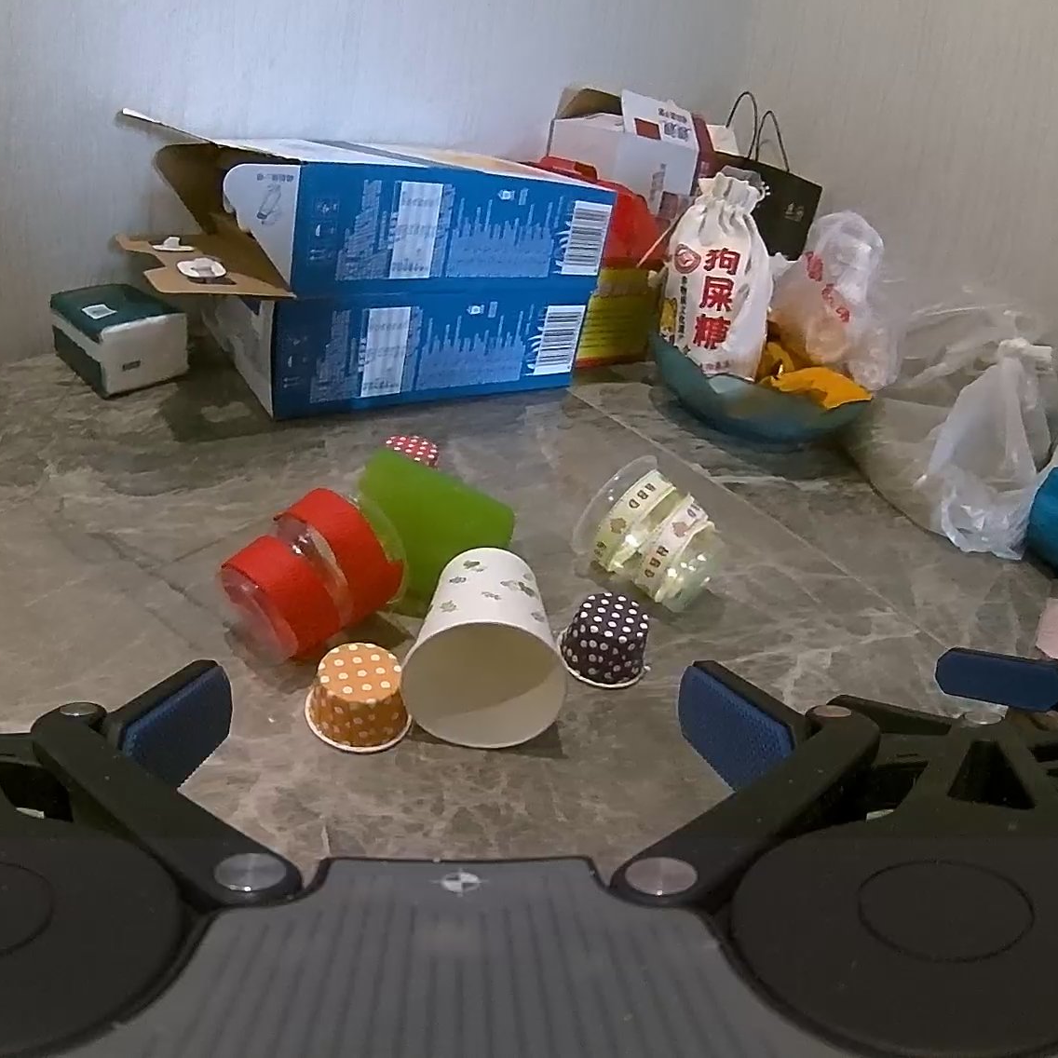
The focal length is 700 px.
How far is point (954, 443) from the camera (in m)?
0.533
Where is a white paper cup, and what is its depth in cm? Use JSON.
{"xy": [487, 654], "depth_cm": 27.8}
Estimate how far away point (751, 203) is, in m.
0.579
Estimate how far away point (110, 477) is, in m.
0.440
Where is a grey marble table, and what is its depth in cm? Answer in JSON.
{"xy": [17, 519], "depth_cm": 38.4}
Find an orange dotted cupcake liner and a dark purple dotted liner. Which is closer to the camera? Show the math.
Orange dotted cupcake liner: pixel (359, 710), depth ≈ 28.2 cm
Dark purple dotted liner: pixel (608, 640), depth ≈ 33.5 cm
Compare the depths: 28.2 < 33.5
Answer: orange dotted cupcake liner
